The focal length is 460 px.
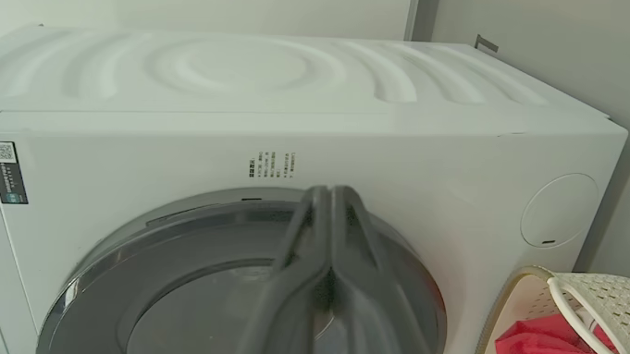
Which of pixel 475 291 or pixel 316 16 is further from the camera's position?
pixel 316 16

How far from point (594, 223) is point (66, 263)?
611mm

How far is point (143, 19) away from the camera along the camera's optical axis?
3.016 ft

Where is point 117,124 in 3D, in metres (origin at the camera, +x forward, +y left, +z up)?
(0.415, 0.179, 0.048)

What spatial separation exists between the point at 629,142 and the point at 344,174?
1.124ft

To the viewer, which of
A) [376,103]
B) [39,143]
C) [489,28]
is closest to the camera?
[39,143]

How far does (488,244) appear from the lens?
50.8 cm

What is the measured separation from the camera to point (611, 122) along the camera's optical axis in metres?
0.51

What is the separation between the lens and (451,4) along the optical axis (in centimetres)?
99.7

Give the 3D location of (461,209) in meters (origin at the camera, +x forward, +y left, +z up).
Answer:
(0.485, -0.155, -0.035)

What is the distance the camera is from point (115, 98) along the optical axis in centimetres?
45.7

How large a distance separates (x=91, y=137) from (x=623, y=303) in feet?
1.74

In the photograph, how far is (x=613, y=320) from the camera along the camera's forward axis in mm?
417

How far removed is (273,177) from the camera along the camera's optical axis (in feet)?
1.46

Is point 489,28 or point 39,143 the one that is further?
point 489,28

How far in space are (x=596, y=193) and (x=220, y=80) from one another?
0.44 metres

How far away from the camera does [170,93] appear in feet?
1.57
